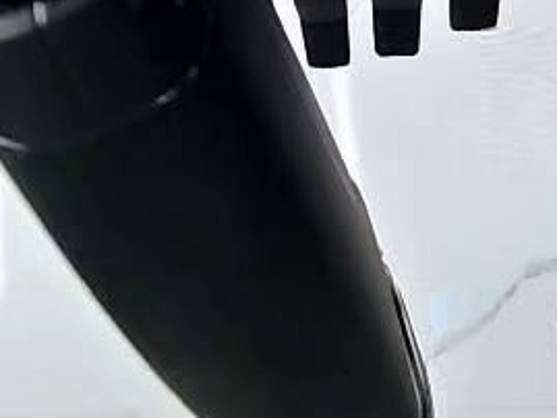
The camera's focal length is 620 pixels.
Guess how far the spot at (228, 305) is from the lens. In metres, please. Roughly 0.071 metres.
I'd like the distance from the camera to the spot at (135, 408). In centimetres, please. Roughly 87.4 centimetres.
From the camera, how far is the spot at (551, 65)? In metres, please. Roughly 0.707 metres.
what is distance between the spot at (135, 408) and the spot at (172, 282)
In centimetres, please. Roughly 86.2 centimetres.
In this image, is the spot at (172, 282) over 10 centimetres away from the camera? No.
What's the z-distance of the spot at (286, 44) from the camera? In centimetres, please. Roughly 6.5 centimetres.
